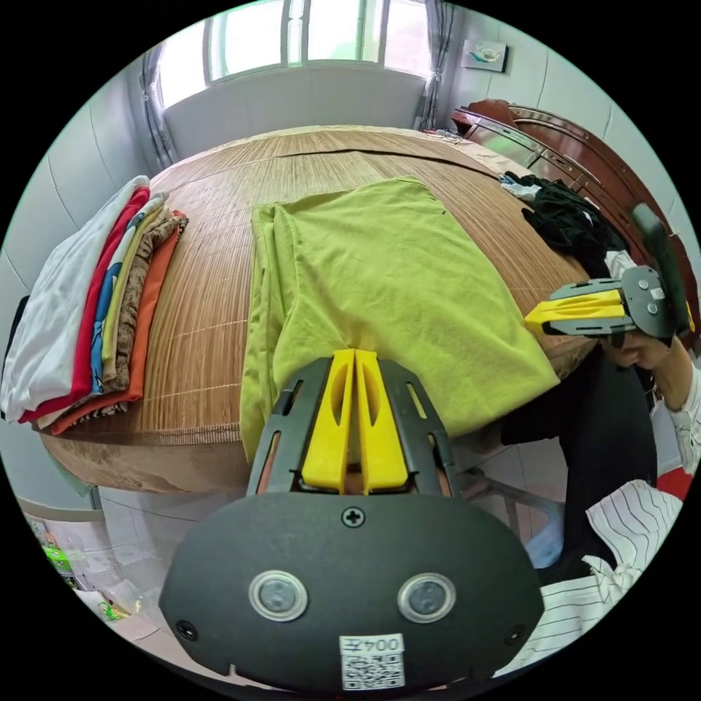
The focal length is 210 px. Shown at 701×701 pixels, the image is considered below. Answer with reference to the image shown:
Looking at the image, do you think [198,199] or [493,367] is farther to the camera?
[198,199]

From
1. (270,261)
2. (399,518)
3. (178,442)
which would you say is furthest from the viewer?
(270,261)

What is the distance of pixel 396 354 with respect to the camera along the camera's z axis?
223 mm

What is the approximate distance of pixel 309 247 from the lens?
0.963ft

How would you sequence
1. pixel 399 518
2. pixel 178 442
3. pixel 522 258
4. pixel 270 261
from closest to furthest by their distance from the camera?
pixel 399 518, pixel 178 442, pixel 270 261, pixel 522 258

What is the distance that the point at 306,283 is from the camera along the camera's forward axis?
0.257m

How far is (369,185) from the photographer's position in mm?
391

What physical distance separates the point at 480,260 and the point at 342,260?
24.9 centimetres

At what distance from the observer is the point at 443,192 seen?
463 millimetres

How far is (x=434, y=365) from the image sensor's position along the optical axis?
0.222 metres

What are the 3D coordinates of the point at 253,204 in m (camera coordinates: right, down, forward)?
(-0.246, -0.379, 0.391)

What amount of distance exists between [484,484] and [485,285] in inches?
34.51

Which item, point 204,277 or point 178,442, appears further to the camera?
point 204,277

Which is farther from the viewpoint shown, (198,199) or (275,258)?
(198,199)

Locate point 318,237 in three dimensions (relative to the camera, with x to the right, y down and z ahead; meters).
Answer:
(-0.058, -0.199, 0.307)

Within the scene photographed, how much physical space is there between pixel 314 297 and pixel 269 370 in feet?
0.351

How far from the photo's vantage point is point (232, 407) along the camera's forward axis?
206mm

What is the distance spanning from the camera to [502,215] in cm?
45.9

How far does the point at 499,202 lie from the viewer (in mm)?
508

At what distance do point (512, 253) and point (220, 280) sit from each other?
61.7 cm

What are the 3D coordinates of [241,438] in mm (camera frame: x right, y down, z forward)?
(-121, 88, 194)

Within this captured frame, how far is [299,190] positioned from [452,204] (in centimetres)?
41.1

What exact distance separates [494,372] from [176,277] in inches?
21.46
